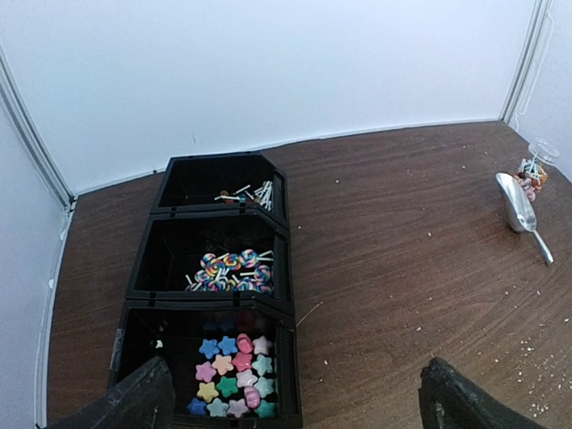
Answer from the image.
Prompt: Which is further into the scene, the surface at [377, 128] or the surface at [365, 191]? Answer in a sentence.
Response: In this photo, of the surface at [377, 128] and the surface at [365, 191], the more distant one is the surface at [377, 128].

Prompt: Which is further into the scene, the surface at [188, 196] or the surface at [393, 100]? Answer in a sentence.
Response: In this photo, of the surface at [188, 196] and the surface at [393, 100], the more distant one is the surface at [393, 100].

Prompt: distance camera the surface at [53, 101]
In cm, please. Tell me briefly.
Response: The surface at [53, 101] is at a depth of 38.8 centimeters.

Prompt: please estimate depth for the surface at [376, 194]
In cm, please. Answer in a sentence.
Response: From where the picture was taken, the surface at [376, 194] is about 49.0 centimeters away.

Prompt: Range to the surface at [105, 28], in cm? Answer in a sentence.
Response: The z-distance from the camera to the surface at [105, 28] is 34.6 centimeters.

